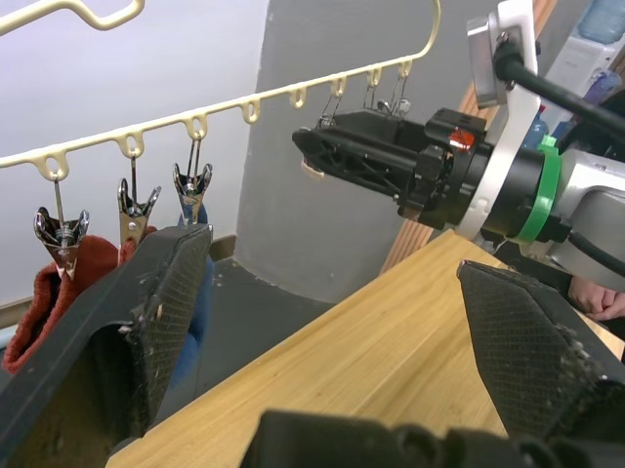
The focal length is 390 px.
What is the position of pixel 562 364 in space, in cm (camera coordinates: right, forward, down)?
(4.4, 6.6, 2.3)

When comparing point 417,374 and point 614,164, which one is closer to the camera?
point 614,164

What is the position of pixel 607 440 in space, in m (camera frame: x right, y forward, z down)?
(0.049, 0.063, 0.034)

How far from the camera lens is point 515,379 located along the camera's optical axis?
0.078 m

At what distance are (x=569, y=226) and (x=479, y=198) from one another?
1.79 inches

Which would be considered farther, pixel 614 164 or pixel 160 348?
pixel 614 164

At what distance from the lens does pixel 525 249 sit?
0.682 ft

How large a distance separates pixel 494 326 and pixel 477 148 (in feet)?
0.422

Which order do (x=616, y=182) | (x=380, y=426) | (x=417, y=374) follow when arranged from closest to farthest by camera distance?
(x=380, y=426) → (x=616, y=182) → (x=417, y=374)

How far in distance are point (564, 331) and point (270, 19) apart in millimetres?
970

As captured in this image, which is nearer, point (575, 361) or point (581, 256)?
point (575, 361)

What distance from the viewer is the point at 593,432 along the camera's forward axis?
0.207 feet

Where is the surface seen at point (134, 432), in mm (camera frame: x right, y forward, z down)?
(-33, 71, 37)

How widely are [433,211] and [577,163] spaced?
72mm

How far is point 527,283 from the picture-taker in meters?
0.081

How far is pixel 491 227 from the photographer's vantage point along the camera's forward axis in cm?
20.1

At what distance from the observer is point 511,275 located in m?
0.087

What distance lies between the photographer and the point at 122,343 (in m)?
0.060

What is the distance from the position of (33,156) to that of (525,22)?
0.711 ft

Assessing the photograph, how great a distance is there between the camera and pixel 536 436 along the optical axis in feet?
0.231

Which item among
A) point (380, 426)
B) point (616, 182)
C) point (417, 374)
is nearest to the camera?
point (380, 426)

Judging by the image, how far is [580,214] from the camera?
18.6 cm

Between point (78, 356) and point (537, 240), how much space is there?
0.207 meters
